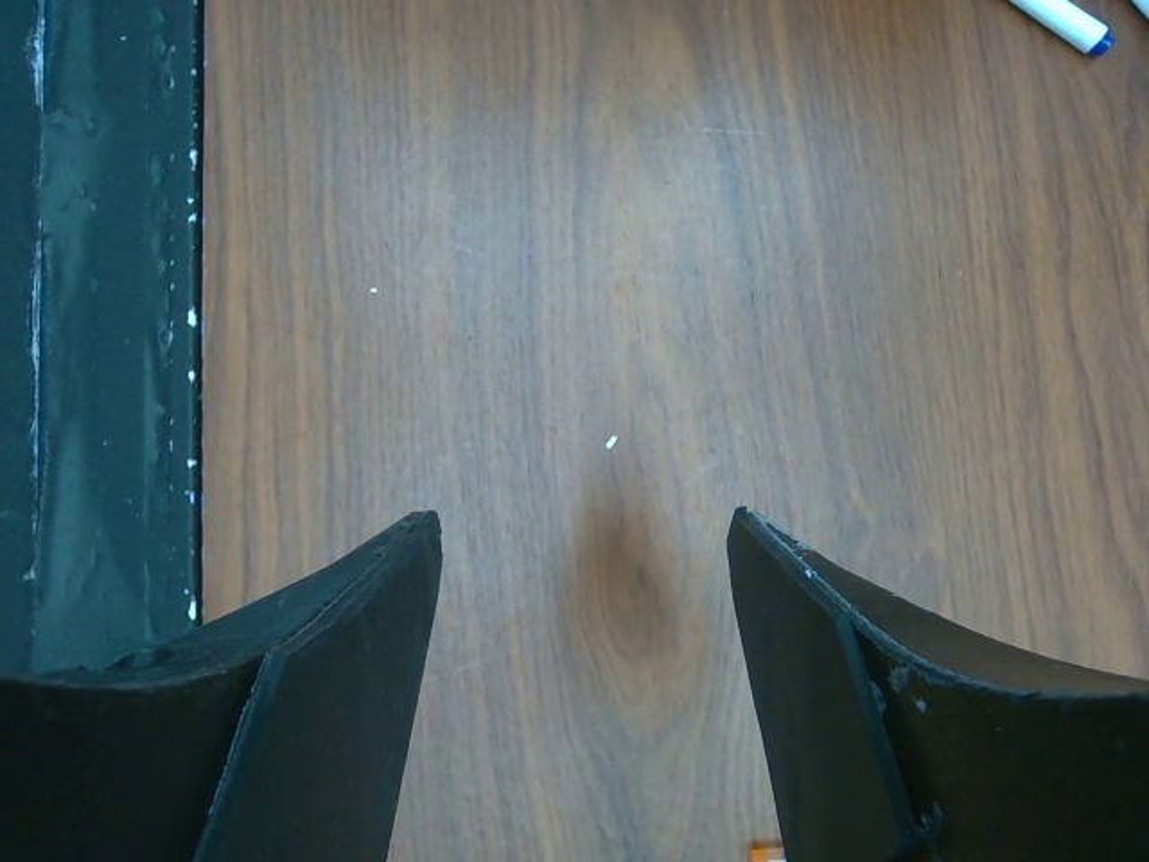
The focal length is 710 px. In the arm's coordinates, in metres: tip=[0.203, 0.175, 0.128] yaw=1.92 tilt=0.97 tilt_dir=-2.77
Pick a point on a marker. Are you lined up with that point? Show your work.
Marker: pixel (1099, 40)
Spot straight below the gripper: (593, 517)
Offset right in the image ≈ 0.194 m
Offset up in the image ≈ 0.183 m
Image right, in the arm's axes = (cos(yaw), sin(yaw)) = (cos(1.92), sin(1.92)) = (-0.342, 0.940)
Image up, in the arm's axes = (-sin(yaw), cos(yaw)) = (-0.940, -0.342)
Move = offset right × image right + offset up × image up = 0.194 × (-0.342, 0.940) + 0.183 × (-0.940, -0.342) = (-0.238, 0.120) m
Target = tip + move = (0.203, 0.175) + (-0.238, 0.120) = (-0.035, 0.295) m
Distance to move = √((-0.238)² + 0.120²) = 0.267 m
Lined up (within 0.02 m)? 0.267 ≥ 0.02, so no
